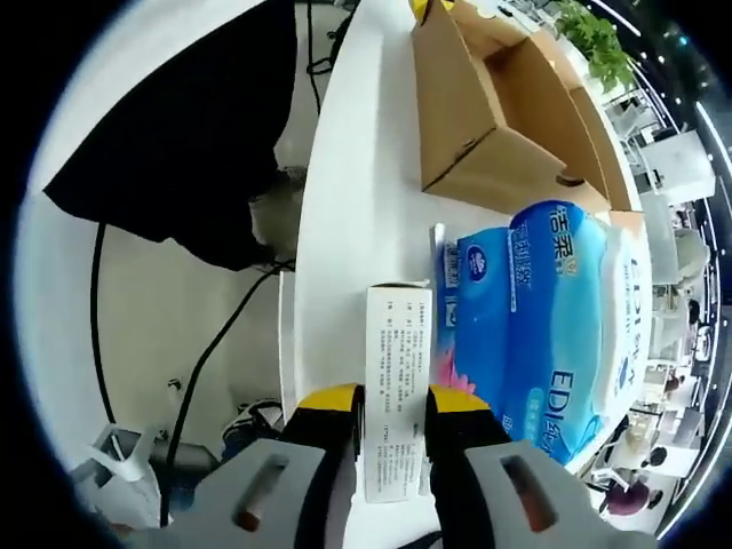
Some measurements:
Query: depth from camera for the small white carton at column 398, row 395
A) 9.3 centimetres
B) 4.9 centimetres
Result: A
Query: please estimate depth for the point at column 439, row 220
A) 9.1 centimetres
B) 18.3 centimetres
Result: B
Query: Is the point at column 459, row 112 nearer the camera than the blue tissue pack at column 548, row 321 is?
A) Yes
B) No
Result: B
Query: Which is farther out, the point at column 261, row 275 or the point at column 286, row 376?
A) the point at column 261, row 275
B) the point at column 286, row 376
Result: A
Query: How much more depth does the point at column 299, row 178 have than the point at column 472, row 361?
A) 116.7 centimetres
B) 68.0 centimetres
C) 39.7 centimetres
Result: B
